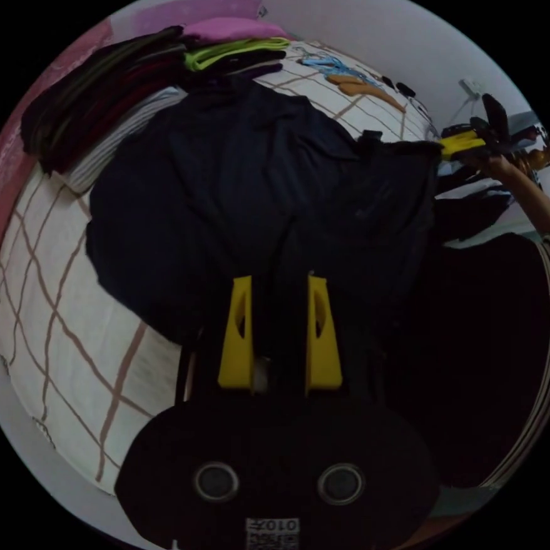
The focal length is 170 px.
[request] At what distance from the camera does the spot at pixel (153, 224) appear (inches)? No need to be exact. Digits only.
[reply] 8
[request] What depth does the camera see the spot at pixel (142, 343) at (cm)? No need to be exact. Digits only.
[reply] 19
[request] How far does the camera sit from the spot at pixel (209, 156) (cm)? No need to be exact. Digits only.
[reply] 24
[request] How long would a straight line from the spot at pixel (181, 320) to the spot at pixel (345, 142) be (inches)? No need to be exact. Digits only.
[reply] 19
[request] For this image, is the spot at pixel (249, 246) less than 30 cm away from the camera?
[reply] yes
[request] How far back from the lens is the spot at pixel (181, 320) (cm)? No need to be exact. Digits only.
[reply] 20
